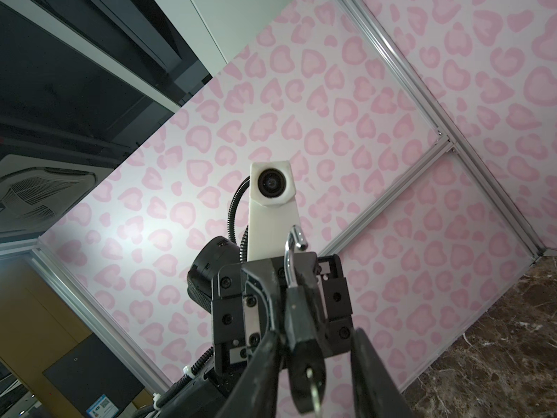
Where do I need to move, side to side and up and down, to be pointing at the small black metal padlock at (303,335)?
For the TCP to aim directly at the small black metal padlock at (303,335), the required in-plane correction is 2 mm to the left and 14 mm up.
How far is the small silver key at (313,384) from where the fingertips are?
Measured at the fingertips, my distance to the small silver key at (313,384) is 22 mm.
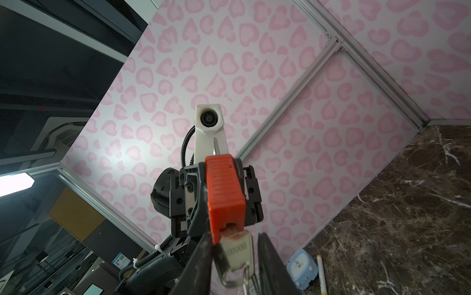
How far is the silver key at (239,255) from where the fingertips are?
Measured at the fingertips, my distance to the silver key at (239,255) is 9 mm.
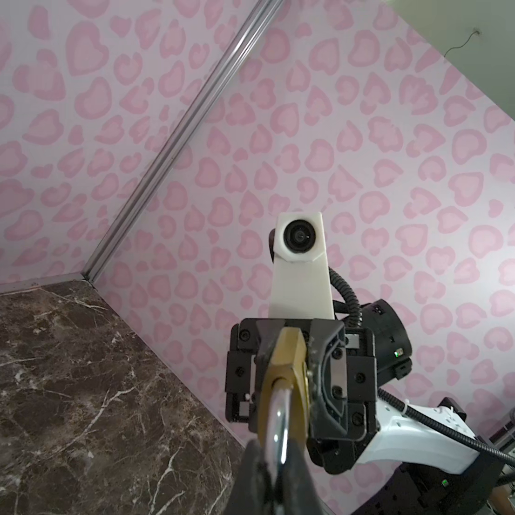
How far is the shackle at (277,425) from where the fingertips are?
Measured at the fingertips, my distance to the shackle at (277,425) is 12 mm.
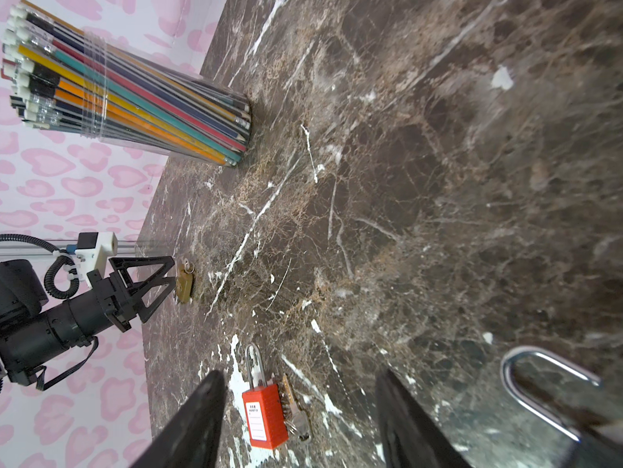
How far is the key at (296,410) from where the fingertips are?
Measured at the fingertips, my distance to the key at (296,410) is 168 mm.
